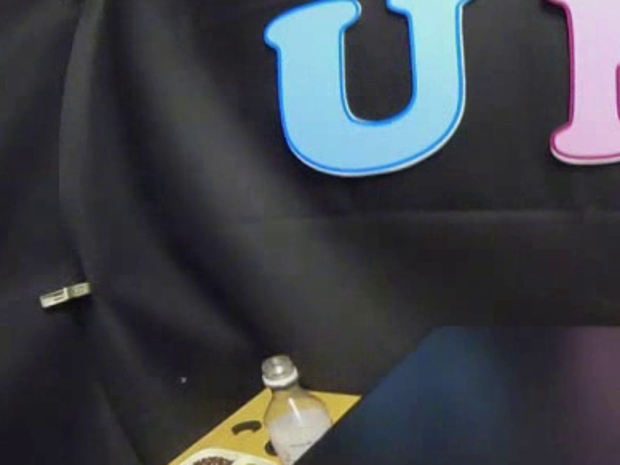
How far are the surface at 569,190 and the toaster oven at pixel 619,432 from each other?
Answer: About 47.5 cm.
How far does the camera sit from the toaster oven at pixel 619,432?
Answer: The depth is 18.9 cm.
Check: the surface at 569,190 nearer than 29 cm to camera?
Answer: no
